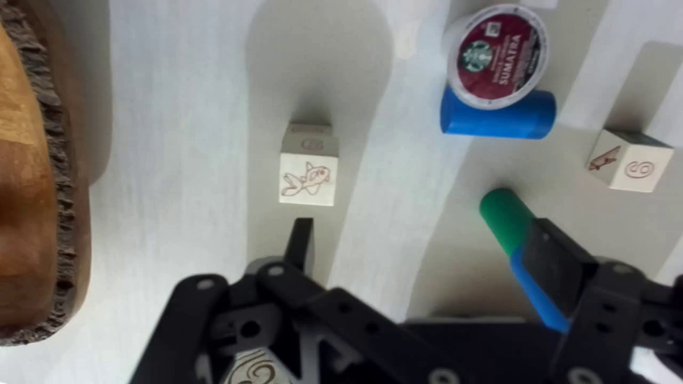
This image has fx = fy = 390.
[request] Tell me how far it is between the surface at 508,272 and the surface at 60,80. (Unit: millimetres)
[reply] approx. 316 mm
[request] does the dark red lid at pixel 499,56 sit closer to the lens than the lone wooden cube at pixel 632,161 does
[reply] yes
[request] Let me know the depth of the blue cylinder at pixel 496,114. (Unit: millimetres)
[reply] approx. 219 mm
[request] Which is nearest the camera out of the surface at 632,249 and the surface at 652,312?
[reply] the surface at 652,312
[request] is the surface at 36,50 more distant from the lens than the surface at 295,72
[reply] no
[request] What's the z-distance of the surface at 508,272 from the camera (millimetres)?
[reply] approx. 312 mm
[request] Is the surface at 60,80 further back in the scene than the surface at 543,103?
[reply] no
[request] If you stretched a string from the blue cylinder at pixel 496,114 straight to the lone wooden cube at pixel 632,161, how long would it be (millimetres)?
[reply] approx. 93 mm
